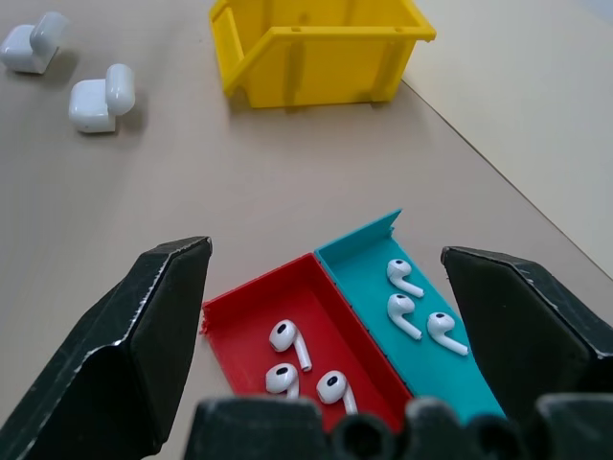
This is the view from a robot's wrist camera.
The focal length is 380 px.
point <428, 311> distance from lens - 23.6cm
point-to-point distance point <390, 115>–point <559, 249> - 18.0cm
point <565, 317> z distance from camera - 6.2cm
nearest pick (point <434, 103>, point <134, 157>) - Point <134, 157>
